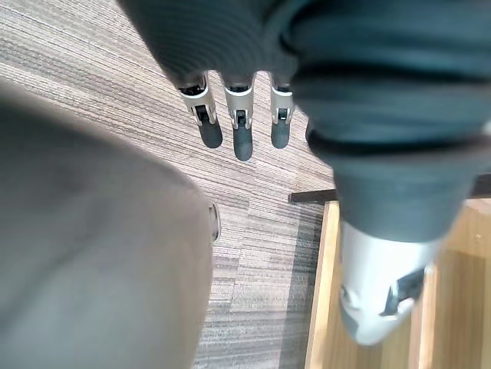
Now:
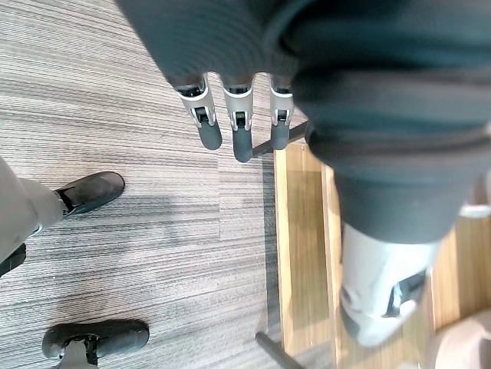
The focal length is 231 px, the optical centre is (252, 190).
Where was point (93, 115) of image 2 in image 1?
[107, 112]
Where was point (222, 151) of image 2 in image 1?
[258, 190]
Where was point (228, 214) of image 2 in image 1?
[247, 275]
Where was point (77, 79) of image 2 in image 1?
[98, 61]
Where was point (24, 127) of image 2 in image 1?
hidden
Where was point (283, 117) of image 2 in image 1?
on the gripper
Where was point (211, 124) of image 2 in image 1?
on the gripper
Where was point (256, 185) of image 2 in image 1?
[289, 240]
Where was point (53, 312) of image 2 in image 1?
out of view
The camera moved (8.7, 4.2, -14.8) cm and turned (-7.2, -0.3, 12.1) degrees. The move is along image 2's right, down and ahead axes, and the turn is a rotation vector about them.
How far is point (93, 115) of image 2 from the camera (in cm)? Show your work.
In image 1: (107, 112)
Lens distortion: small
Without the rotation = (107, 112) rotated by (7.2, 0.3, -12.1) degrees = (86, 113)
Shift in x = 86 − 93 = -7 px, too small to triangulate
Depth ≈ 48.7 cm
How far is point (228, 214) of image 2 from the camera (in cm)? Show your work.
In image 1: (247, 275)
Lens distortion: small
Without the rotation = (247, 275) rotated by (7.2, 0.3, -12.1) degrees = (263, 243)
Shift in x = 263 − 228 = 35 px
Pixels from centre = 263 − 252 = 11 px
Depth = (focal length × move right − pixels from centre × move ahead) / shift = (231 × 8.7 − 11 × (-14.8)) / 35 = (2009.7 − (-162.8)) / 35 = 2172.5 / 35 = 62.1 cm
